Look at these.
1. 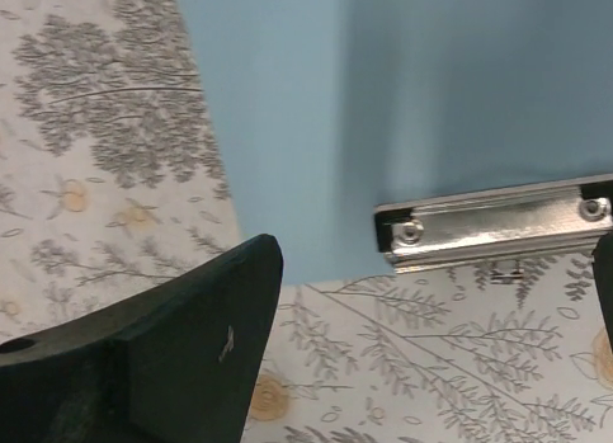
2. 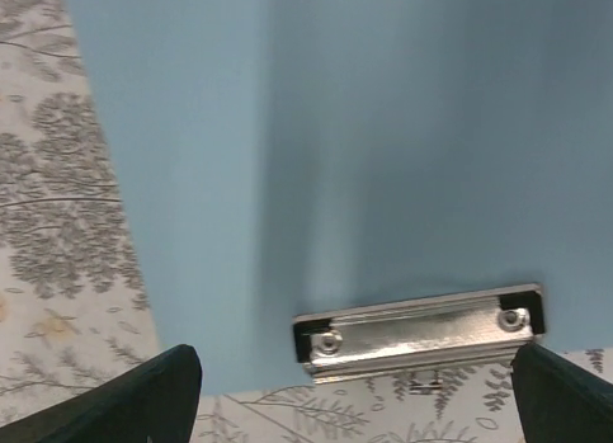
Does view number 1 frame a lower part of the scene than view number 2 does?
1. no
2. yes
2.

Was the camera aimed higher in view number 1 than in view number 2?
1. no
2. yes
1.

